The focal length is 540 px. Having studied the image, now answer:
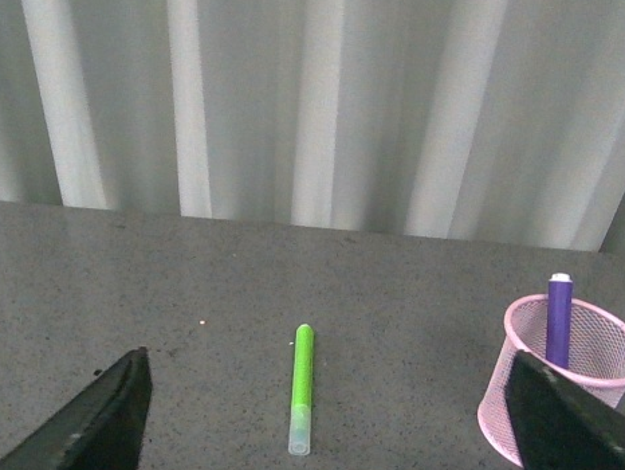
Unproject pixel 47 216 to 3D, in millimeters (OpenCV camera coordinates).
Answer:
(-338, -23, 660)

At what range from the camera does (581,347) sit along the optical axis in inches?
16.27

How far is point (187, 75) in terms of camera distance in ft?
1.917

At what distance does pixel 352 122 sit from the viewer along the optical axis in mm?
606

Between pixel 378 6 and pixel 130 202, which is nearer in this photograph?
pixel 378 6

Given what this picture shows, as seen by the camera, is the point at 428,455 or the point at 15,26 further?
the point at 15,26

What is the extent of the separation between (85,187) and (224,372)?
357 millimetres

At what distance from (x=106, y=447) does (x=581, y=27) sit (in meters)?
0.646

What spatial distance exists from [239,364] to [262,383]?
0.029 m

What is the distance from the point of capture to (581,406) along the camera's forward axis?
8.4cm

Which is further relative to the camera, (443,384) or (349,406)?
(443,384)

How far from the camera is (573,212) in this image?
662 mm

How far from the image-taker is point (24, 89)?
638 mm

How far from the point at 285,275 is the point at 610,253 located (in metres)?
0.415

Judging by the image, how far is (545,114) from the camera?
25.41 inches

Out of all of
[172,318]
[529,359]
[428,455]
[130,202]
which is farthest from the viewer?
[130,202]

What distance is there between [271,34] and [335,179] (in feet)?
0.584

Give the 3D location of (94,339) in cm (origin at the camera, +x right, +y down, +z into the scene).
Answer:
(-19.6, 9.3, 46.5)

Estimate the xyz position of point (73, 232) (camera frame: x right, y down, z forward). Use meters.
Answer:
(-0.289, -0.003, 0.627)

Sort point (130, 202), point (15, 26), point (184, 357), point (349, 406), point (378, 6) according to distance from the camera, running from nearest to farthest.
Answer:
point (349, 406)
point (184, 357)
point (378, 6)
point (15, 26)
point (130, 202)

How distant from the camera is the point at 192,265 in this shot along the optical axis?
58.6 centimetres

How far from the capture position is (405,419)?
417mm

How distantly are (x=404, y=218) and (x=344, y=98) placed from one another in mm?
194
